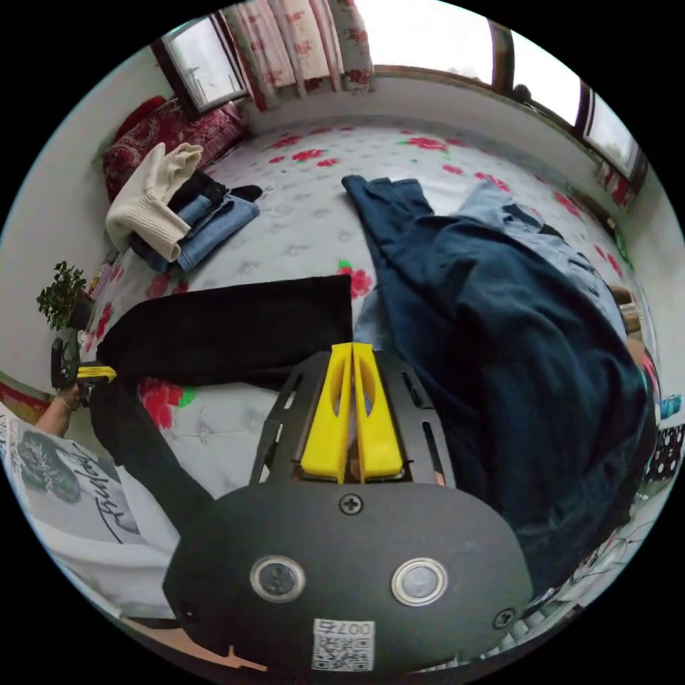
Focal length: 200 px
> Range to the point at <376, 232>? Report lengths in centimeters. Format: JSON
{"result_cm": 34.9}
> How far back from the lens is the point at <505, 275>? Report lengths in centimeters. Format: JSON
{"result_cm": 14.1}
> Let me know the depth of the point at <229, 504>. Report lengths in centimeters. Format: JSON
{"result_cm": 4.1}
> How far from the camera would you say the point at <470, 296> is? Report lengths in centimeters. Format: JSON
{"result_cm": 14.0}
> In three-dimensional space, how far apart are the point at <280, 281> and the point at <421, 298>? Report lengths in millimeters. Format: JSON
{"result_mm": 244}
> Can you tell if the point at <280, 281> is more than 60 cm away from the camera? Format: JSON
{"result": false}
